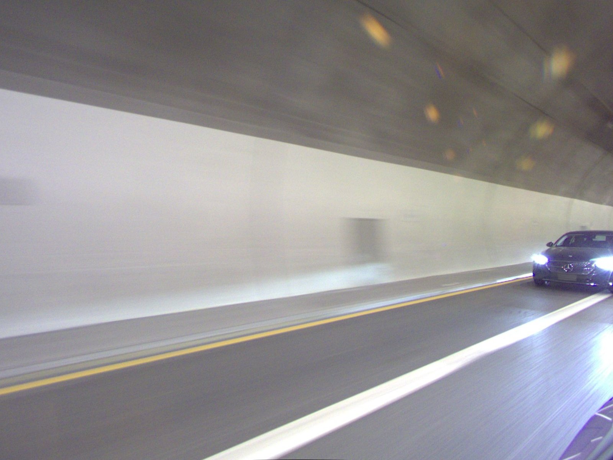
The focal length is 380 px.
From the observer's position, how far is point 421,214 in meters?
11.1

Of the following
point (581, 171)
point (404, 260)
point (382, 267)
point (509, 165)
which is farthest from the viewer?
point (581, 171)

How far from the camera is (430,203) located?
11.4 m

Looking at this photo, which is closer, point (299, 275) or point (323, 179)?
point (299, 275)

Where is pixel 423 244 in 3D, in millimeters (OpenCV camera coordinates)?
(3402, 406, 11053)

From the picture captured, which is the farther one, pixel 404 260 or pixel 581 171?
pixel 581 171

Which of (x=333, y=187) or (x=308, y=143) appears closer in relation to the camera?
(x=308, y=143)

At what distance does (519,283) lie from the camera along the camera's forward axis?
10.2 metres

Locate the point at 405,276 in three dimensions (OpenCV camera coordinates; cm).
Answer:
(262, 118, 1009)

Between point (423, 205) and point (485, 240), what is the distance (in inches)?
161

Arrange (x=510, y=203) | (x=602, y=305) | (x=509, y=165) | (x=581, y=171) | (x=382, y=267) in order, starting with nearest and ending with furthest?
1. (x=602, y=305)
2. (x=382, y=267)
3. (x=509, y=165)
4. (x=510, y=203)
5. (x=581, y=171)

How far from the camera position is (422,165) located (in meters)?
10.7

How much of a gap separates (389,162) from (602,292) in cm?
573

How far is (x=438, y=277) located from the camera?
1048 centimetres

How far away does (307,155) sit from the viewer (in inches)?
315

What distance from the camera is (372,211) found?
9.61m

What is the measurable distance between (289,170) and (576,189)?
1917 centimetres

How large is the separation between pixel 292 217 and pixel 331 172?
4.82 ft

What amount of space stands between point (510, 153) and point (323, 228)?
9013 millimetres

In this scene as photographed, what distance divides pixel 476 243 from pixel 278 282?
339 inches

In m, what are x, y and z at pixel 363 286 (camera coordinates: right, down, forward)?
(1.33, 1.24, 8.79)

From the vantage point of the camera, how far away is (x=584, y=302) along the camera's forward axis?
25.4 feet

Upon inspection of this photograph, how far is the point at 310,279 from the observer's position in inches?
314
